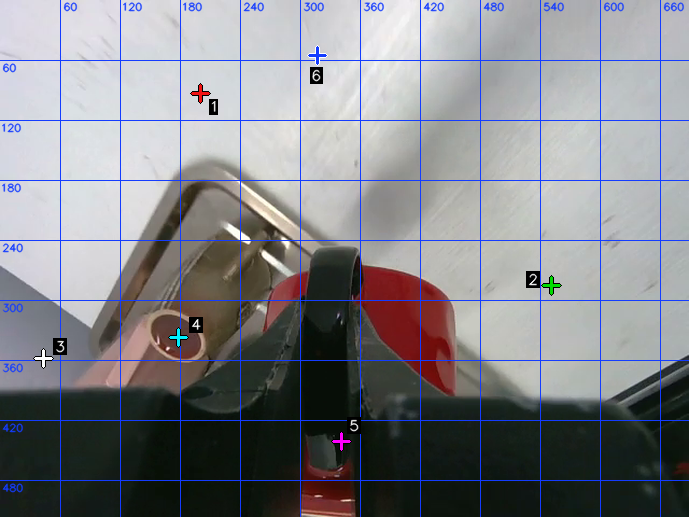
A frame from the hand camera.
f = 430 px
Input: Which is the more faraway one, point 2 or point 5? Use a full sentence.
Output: In terms of distance to the camera, between point 2 and point 5 the larger belongs to point 2.
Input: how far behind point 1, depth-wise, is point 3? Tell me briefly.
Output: Depth-wise, point 3 exceeds point 1 by 126 mm.
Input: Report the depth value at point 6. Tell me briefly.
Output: The depth of point 6 is 258 mm.
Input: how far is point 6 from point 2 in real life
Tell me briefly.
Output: The distance separating point 2 and point 6 is roughly 219 mm.
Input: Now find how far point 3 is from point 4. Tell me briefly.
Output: The estimated distance from point 3 to point 4 is 239 mm.
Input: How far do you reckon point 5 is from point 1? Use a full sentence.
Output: A straight line from point 5 to point 1 would be 248 mm long.
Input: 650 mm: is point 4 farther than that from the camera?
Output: No
